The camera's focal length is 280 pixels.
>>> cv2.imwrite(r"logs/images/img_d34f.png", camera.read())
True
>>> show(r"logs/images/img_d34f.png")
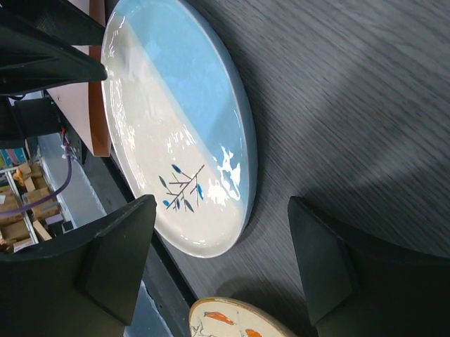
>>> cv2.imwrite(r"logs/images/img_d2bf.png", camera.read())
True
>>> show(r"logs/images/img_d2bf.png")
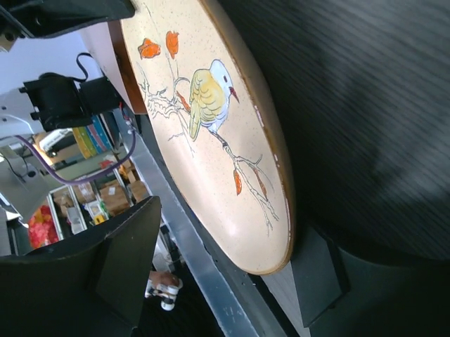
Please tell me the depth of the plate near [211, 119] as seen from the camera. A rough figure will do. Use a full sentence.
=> The distance from the camera to the plate near [211, 119] is 0.17 meters.
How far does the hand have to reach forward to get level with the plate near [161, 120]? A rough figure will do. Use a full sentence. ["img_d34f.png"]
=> Measured along the approach axis, the fingertips are short of the plate near [161, 120] by 0.09 meters.
